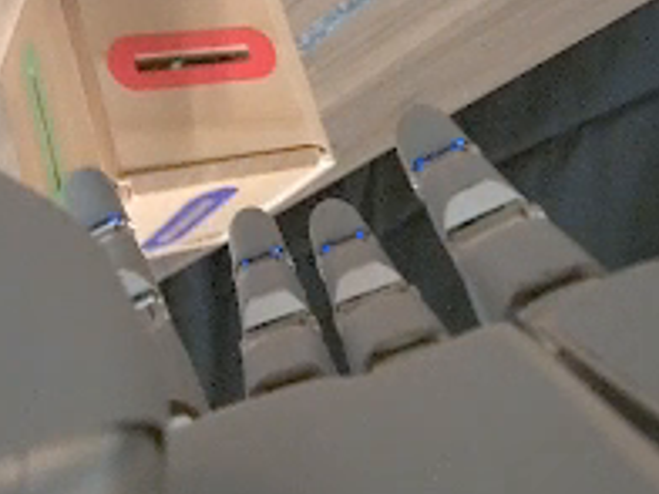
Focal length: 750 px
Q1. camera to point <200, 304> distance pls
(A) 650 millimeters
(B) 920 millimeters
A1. B

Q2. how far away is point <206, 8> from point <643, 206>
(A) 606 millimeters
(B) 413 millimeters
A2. B

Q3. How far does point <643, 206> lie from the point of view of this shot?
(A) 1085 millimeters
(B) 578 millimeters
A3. B

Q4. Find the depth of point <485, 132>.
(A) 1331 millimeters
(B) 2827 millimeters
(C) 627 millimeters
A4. C

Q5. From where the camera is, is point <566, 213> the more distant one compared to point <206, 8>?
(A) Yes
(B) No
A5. A

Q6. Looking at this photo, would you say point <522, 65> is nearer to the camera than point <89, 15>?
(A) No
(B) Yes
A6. A

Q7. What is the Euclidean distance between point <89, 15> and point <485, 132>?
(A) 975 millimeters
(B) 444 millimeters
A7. B

